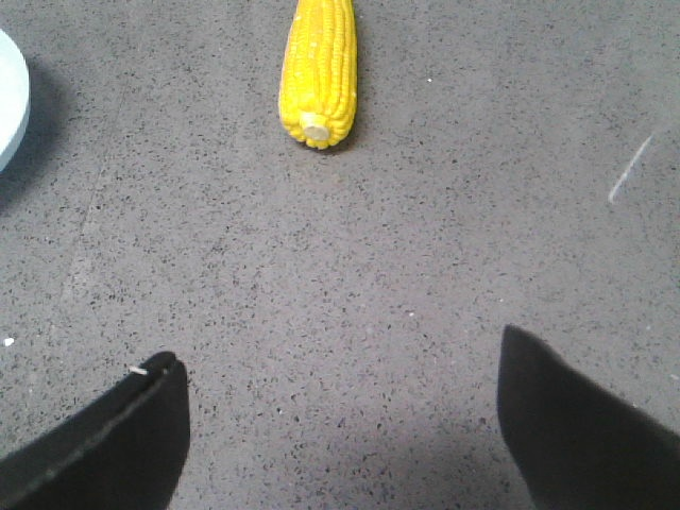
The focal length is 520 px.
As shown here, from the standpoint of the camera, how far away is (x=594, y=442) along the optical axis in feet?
0.26

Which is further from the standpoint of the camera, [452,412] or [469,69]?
[469,69]

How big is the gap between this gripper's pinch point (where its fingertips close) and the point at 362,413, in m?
0.16

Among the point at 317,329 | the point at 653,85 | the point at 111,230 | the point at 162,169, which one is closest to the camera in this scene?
the point at 317,329

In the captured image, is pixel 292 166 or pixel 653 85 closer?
pixel 292 166

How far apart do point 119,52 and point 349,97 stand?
198 mm

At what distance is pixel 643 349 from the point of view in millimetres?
291

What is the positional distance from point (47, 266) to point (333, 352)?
17.6 cm

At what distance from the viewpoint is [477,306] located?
0.30m

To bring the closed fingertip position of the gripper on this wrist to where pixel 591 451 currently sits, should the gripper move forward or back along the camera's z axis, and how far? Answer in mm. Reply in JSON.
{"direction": "back", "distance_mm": 36}

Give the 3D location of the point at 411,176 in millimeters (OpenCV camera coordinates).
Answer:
(51, -44, 353)

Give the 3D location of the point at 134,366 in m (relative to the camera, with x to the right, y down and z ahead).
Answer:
(-0.107, 0.066, 0.280)

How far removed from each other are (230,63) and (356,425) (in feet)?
0.95

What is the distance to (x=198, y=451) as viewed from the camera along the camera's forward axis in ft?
0.85

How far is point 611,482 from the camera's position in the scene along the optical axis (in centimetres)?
7.4

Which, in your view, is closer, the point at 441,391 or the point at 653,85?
the point at 441,391

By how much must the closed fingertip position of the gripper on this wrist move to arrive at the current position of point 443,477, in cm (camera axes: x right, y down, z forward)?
(4.9, 8.1, 13.8)

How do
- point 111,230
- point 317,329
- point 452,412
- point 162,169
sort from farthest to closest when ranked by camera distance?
point 162,169
point 111,230
point 317,329
point 452,412

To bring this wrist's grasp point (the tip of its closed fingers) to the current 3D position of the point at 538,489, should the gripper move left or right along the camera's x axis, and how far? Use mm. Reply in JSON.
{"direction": "right", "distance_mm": 35}

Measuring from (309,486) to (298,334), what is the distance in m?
0.08

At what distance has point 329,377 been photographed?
0.914ft

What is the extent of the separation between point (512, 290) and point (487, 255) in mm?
26

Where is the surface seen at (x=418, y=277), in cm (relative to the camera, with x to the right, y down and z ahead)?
(4.9, 2.1, 31.2)

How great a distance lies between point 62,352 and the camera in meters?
0.28

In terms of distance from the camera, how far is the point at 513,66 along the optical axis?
41.4 centimetres

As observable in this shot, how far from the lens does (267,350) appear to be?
0.29 m

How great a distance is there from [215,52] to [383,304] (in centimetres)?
24.9
